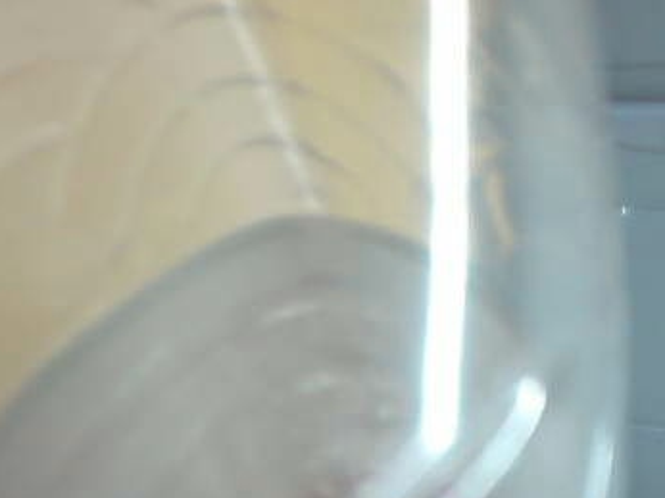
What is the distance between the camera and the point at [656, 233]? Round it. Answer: 1.7 metres
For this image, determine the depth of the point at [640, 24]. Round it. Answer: 1.7 metres
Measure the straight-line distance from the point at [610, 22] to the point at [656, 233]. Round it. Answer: 0.4 metres
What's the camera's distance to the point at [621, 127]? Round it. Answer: 1.7 metres
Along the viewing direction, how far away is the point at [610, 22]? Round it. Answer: 1.7 metres
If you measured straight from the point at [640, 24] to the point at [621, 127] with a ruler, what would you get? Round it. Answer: 0.2 metres
